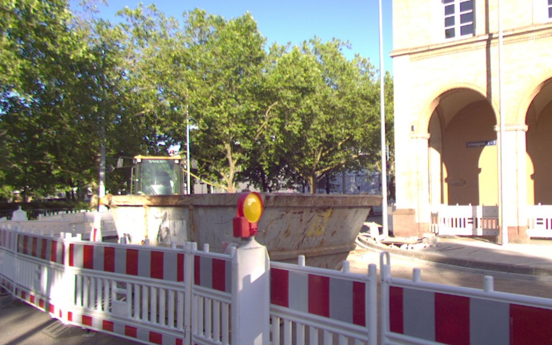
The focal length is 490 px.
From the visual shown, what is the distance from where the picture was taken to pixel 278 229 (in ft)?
16.5

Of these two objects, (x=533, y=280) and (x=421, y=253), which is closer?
(x=533, y=280)

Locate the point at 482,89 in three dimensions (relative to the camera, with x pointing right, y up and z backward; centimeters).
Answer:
(615, 241, -1411)

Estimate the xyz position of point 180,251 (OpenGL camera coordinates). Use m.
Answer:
(-1.11, -0.91, -5.90)

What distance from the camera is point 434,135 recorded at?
18.1 m

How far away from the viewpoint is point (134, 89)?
31446 mm

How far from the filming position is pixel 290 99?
32884 mm

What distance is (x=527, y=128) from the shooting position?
1373 centimetres

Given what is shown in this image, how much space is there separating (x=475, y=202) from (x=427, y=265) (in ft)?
22.3

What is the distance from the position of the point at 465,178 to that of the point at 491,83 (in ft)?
14.6

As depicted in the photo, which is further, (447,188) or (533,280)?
(447,188)

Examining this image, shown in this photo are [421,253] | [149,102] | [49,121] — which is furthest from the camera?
[149,102]

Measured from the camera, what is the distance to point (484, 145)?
17.0m

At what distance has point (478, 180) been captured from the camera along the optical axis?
56.2ft

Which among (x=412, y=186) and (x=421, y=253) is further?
(x=412, y=186)

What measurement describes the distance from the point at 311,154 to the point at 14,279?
41803 mm

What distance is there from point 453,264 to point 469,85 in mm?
5966

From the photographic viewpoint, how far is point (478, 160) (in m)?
17.1

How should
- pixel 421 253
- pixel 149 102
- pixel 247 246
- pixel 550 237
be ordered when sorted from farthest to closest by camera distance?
pixel 149 102 > pixel 550 237 > pixel 421 253 > pixel 247 246

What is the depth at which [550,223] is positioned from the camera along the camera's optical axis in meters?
13.7

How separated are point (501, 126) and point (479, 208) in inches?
109

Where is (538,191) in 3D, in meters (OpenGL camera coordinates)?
(8.92, -0.62, -15.80)

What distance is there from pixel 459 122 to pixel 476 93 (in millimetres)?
3356
